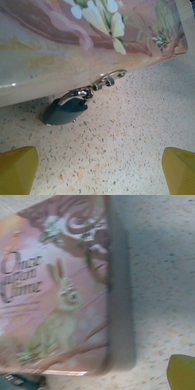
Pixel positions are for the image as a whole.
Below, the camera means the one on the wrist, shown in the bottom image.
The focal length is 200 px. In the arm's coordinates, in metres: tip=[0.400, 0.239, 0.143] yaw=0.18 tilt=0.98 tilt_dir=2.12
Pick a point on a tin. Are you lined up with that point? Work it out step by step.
Tin: at (38, 294)
Spot straight below the gripper: (113, 369)
Offset right in the image ≈ -0.061 m
Offset up in the image ≈ 0.065 m
Image right, in the arm's axes = (cos(yaw), sin(yaw)) = (cos(0.18), sin(0.18)) = (0.984, 0.179)
Image up, in the arm's axes = (-sin(yaw), cos(yaw)) = (-0.179, 0.984)
Move = offset right × image right + offset up × image up = -0.061 × (0.984, 0.179) + 0.065 × (-0.179, 0.984) = (-0.072, 0.053) m
Goal = tip + move = (0.400, 0.239) + (-0.072, 0.053) = (0.328, 0.292) m
Distance to move = √((-0.072)² + 0.053²) = 0.089 m
Lined up (within 0.02 m)? 0.089 ≥ 0.02, so no
